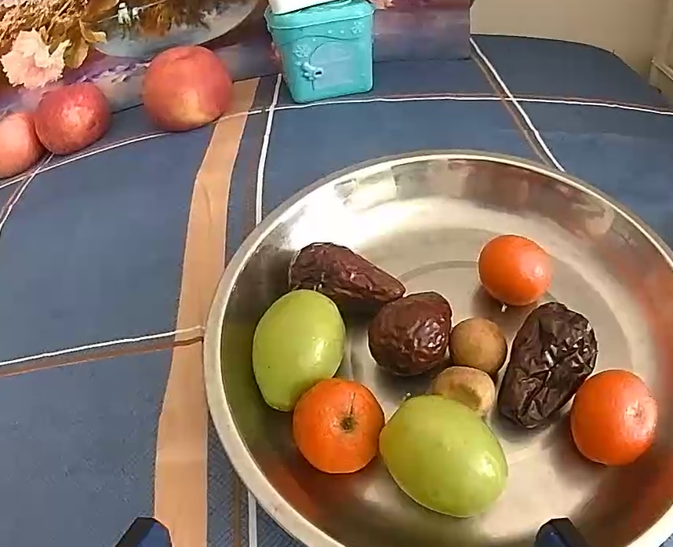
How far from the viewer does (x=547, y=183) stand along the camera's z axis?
254 millimetres

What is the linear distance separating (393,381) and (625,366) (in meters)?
0.115

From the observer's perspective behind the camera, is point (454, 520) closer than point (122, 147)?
Yes

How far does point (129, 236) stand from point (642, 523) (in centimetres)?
32.1

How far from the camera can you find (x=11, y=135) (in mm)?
392

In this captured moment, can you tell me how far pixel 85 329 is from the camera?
256mm

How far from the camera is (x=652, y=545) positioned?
0.118 metres

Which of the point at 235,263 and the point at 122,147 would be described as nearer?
the point at 235,263

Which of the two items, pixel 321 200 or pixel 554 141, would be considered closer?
pixel 321 200

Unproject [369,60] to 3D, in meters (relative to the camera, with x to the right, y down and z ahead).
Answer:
(0.026, -0.184, 0.384)

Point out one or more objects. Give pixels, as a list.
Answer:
- round steel plate (648, 227)

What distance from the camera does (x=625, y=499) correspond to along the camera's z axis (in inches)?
5.95

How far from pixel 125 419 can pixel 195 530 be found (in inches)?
2.77

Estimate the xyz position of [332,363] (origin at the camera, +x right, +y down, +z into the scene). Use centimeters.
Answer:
(-0.2, 3.7, 19.8)

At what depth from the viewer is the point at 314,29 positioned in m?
0.347

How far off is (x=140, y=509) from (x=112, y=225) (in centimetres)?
20.3

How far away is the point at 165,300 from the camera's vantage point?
26.0 cm

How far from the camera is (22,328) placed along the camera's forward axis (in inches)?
10.50
